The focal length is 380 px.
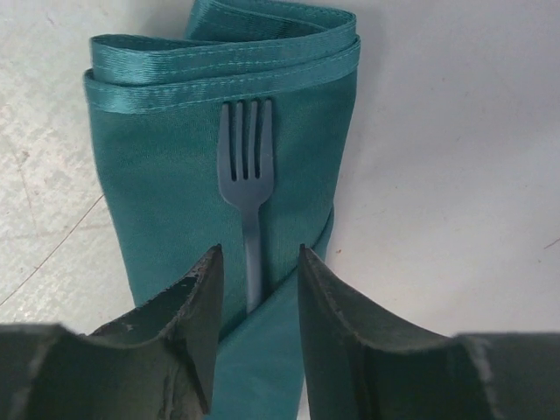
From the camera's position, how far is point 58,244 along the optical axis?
0.171 m

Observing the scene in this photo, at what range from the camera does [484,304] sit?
0.232m

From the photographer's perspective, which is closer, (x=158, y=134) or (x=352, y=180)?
(x=158, y=134)

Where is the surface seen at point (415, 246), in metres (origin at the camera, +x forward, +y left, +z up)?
(0.202, -0.071, -0.019)

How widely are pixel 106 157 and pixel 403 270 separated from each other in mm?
160

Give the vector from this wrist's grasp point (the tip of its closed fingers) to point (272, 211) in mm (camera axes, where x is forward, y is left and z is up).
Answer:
(9, -5, 16)

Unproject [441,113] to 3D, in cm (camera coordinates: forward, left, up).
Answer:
(16.7, -7.0, 4.2)

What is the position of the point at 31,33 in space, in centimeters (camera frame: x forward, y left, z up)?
(12.9, 8.8, 6.2)

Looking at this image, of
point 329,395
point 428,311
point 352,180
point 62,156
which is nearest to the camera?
point 329,395

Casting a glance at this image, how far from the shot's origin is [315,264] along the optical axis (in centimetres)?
12.1

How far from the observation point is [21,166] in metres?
0.151

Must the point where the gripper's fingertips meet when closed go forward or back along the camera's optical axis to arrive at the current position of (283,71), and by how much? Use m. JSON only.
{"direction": "back", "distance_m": 0.029}

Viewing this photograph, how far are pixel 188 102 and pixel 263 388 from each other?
162mm

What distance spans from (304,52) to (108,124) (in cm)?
6.8

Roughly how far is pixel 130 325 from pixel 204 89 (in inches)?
2.96

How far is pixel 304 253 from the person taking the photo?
0.136 m

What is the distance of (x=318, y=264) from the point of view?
0.121m

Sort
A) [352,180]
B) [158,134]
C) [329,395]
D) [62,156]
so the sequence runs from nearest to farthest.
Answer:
[329,395], [158,134], [62,156], [352,180]

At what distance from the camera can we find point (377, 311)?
88mm

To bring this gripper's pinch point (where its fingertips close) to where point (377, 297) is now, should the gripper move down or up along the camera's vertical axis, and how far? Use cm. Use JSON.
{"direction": "down", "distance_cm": 3.3}

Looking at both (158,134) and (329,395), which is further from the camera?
(158,134)

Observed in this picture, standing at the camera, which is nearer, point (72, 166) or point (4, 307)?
point (72, 166)

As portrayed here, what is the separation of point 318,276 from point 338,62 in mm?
70

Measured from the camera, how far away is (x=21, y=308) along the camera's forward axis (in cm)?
18.5

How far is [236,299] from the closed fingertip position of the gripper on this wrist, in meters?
0.041

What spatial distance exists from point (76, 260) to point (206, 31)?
0.402ft

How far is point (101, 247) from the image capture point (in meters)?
0.175
